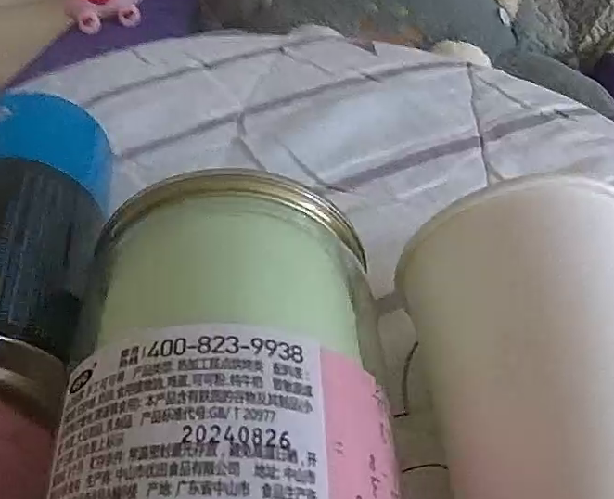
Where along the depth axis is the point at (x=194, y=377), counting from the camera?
88 mm
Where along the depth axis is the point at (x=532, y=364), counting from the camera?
104 mm
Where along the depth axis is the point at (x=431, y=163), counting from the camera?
244 mm
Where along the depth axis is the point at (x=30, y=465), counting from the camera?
104 mm
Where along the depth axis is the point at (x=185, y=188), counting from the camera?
122 mm
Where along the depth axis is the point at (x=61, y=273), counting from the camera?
129 mm
